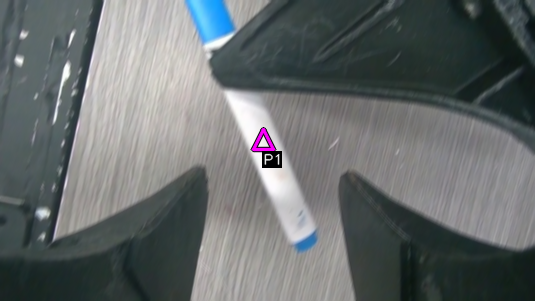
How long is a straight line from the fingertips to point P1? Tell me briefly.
The straight-line distance between the gripper tips and point P1 is 2.1 centimeters.
